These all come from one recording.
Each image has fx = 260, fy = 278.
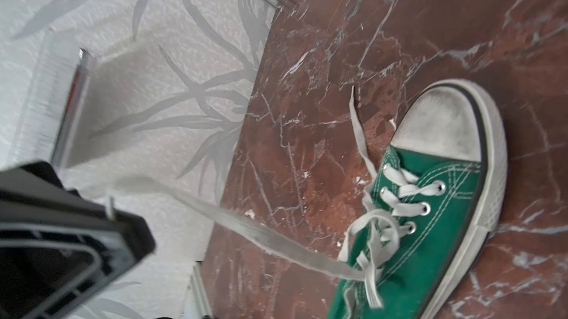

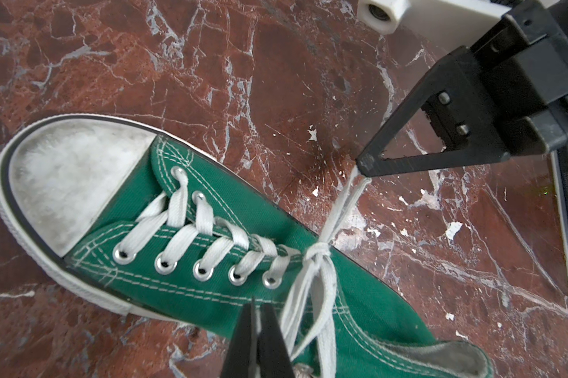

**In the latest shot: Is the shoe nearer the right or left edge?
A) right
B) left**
B

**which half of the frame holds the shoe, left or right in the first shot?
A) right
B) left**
A

